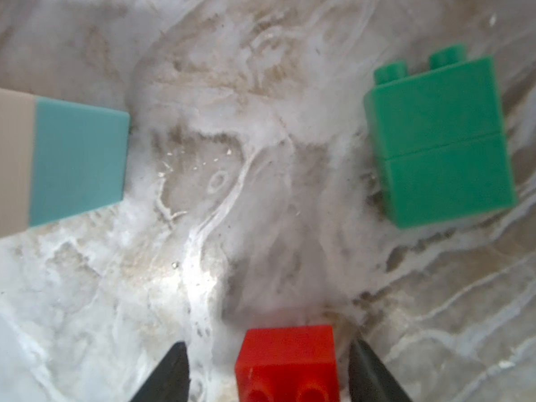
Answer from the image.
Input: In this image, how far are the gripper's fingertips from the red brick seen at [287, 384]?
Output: 0.8 centimetres
